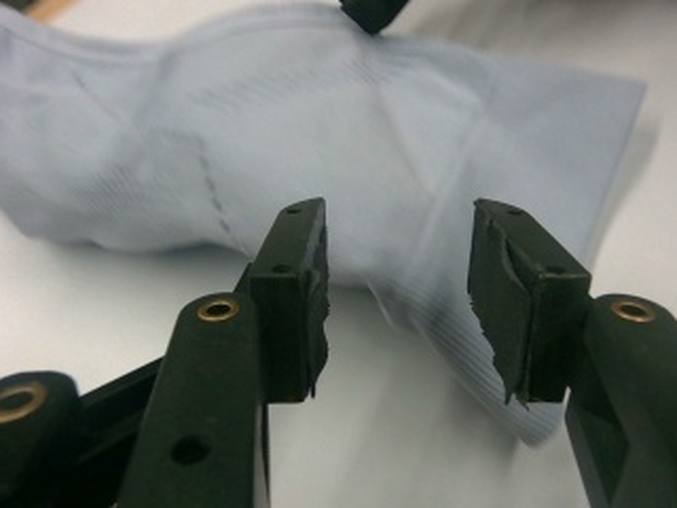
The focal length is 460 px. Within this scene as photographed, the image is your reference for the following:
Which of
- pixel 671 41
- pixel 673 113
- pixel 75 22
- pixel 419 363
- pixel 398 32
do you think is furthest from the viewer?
pixel 75 22

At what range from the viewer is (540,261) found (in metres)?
0.079

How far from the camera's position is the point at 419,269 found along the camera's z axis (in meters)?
0.143

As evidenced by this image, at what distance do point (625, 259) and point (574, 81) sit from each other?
78 mm

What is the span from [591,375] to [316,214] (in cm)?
6.2

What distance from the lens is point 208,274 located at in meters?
0.193

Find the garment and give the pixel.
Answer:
(240, 138)

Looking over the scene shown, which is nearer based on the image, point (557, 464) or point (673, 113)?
point (557, 464)

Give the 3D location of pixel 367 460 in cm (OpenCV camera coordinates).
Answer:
(0.9, 6.3, 13.9)

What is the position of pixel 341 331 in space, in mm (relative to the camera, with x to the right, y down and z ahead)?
(1, 28, 166)

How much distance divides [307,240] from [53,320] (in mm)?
156

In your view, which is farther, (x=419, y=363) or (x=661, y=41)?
(x=661, y=41)

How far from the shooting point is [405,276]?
0.470 feet

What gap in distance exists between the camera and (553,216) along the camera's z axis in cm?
16.6

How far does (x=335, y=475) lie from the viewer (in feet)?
0.457

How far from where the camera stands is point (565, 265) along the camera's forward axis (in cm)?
7.7

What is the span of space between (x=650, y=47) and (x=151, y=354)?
0.875ft

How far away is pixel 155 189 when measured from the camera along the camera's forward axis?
0.601 ft
